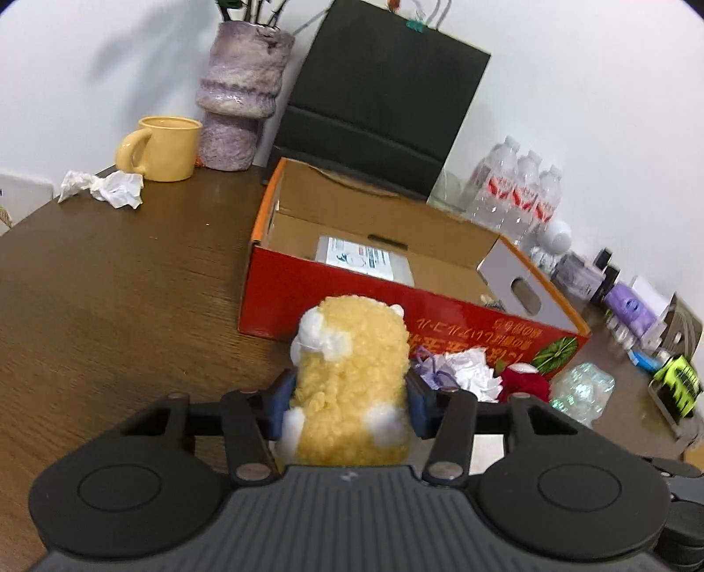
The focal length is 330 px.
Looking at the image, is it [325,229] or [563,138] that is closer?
[325,229]

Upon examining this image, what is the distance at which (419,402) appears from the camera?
0.354 ft

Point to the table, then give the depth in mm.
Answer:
[110, 286], 202 mm

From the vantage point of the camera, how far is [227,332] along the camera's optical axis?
215 mm

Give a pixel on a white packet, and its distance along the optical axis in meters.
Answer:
(365,260), 0.273 meters

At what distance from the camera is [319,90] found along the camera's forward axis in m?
0.402

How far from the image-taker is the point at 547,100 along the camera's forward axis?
0.488 m

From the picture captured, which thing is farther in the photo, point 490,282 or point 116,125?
point 116,125

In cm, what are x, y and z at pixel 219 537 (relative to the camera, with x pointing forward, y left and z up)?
(3.9, 2.1, -3.9)

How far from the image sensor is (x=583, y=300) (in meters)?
0.657

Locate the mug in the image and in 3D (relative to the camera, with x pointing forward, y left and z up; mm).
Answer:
(165,148), at (342, 236, 188)

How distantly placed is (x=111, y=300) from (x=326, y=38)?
42.5 cm

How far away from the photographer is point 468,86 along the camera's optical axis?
15.54 inches

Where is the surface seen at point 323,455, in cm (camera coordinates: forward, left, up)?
(10.3, 0.9, -5.5)

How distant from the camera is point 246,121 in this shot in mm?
437

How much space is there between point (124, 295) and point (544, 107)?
2.412 ft

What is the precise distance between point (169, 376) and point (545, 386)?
26.9 cm

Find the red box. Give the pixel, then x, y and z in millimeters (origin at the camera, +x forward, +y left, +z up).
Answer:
(286, 293), at (198, 39, 1)

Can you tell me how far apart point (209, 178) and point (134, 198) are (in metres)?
0.158

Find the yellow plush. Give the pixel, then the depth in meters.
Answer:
(348,379), 0.122 meters

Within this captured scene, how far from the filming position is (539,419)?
82 mm

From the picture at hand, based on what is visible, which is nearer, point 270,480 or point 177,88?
point 270,480

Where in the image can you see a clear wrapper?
(581, 392)
